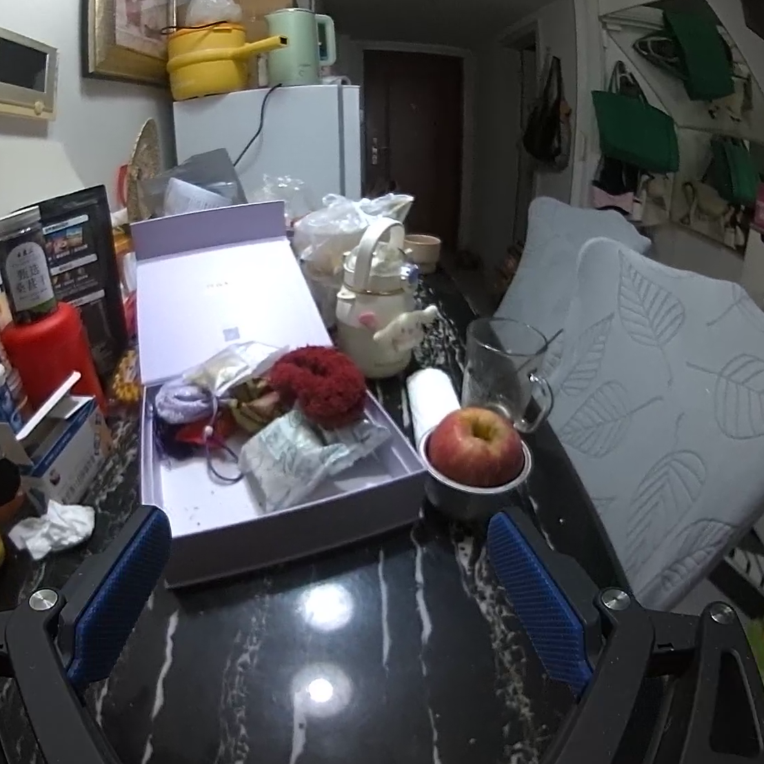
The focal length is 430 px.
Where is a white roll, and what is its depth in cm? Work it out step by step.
Pixel: (432, 398)
Edge pixels: (409, 410), (459, 402)
Apparent size = sqrt((459 - 409)^2 + (410 - 402)^2) = 51 px
Physical size ≈ 5.6 cm
Depth = focal length * physical size / apparent size = 430 * 5.6 / 51 = 47.2 cm
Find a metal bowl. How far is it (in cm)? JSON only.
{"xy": [467, 503], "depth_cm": 31.5}
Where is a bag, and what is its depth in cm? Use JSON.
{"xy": [547, 136], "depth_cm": 171.1}
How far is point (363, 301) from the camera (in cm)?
48.1
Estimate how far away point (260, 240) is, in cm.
58.7
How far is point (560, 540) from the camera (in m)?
0.315
